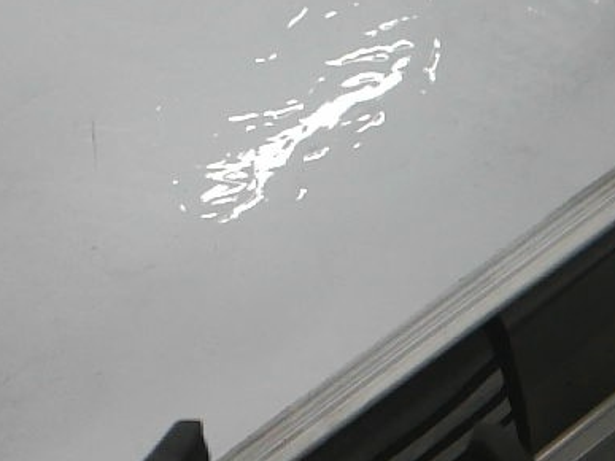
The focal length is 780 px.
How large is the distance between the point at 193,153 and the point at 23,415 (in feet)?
0.371

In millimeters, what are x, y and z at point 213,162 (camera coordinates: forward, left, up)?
(293, 35, 25)

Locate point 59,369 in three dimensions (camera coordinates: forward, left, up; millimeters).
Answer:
(288, 90, -51)

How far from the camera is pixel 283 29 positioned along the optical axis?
0.294 meters

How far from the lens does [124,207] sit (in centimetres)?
28.6

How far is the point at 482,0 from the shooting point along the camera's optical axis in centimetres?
31.0

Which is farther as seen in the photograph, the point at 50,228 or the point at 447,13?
the point at 447,13

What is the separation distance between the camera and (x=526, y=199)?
0.323 m

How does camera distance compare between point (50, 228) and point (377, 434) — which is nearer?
point (50, 228)

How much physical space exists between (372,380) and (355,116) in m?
0.106

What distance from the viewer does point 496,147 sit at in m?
0.318

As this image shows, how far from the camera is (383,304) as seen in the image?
31.4cm

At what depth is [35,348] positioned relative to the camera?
0.936ft

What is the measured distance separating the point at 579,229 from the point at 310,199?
11.5cm

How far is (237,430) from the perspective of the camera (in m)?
0.305

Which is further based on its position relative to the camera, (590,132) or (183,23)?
(590,132)

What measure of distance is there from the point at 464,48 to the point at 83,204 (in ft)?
0.517

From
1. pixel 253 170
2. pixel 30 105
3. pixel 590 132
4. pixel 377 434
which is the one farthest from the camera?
pixel 377 434

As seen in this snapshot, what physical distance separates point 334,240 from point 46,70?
120 millimetres

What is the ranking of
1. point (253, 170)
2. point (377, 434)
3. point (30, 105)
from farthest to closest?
point (377, 434) > point (253, 170) > point (30, 105)

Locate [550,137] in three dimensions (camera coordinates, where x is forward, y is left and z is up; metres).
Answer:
(0.322, -0.100, 0.038)

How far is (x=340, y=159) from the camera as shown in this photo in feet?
0.998

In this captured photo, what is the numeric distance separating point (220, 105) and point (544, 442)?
47.7 cm
